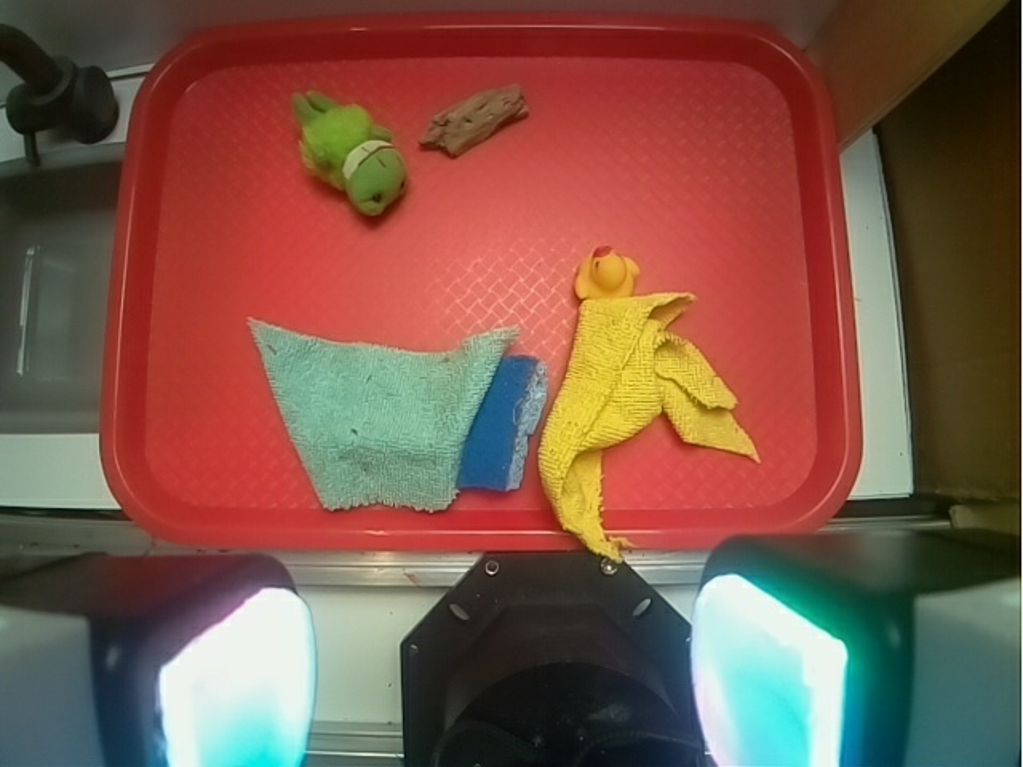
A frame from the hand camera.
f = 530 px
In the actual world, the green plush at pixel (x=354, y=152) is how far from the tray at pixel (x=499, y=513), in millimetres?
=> Just about 212 millimetres.
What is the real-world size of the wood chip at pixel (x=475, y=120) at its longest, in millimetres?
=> Best guess, 66 millimetres.
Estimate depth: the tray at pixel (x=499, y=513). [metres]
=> Its depth is about 0.286 metres.
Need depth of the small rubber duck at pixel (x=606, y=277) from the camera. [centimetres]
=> Looks like 28.1 centimetres.
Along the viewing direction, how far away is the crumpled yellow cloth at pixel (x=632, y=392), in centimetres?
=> Looks like 27.5 centimetres.
